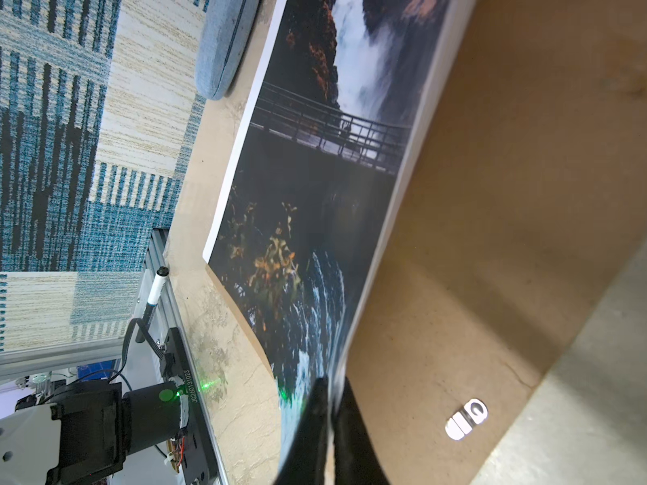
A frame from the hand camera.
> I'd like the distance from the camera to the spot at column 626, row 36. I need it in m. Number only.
0.093
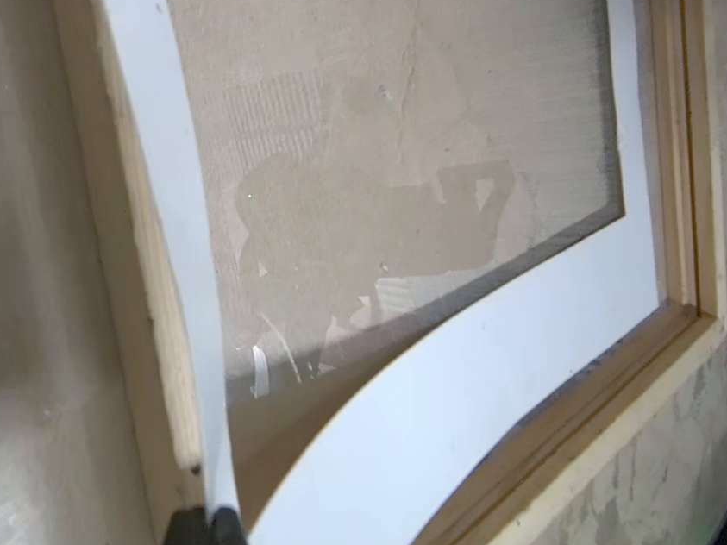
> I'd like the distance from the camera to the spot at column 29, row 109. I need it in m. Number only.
0.107
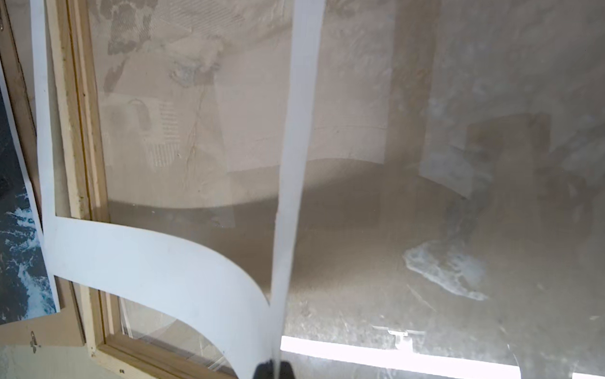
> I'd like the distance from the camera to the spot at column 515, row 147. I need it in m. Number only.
0.127
